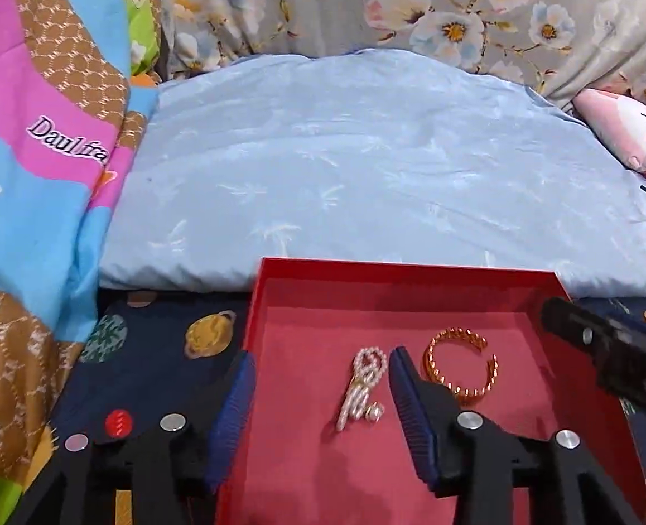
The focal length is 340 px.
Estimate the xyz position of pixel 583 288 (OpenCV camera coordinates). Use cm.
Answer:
(25.6, 2.4, 26.7)

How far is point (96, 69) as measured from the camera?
1.149 feet

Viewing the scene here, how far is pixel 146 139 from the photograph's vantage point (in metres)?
0.412

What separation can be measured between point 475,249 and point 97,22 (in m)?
0.597

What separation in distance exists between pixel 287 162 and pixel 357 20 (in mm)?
681

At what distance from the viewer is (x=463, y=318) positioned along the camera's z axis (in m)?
0.260

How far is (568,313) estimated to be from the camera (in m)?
0.132

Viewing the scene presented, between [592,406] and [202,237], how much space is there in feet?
1.073

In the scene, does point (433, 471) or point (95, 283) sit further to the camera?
point (95, 283)

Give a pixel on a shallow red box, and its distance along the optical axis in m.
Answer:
(432, 289), 0.249 m

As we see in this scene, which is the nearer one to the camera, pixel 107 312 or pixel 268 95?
pixel 107 312

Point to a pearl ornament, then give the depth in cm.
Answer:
(362, 389), 20.2 cm

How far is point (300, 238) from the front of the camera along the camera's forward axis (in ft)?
0.902

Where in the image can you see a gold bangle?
[461, 364]

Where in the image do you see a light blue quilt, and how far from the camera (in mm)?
(376, 183), 352 mm

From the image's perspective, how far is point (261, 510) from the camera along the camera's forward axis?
5.88 inches

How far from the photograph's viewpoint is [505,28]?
2.317 feet

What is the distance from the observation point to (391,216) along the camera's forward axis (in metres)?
0.310

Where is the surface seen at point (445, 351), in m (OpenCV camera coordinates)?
(0.090, 0.066, 0.236)

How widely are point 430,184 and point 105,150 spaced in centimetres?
36.4

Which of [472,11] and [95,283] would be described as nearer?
[95,283]
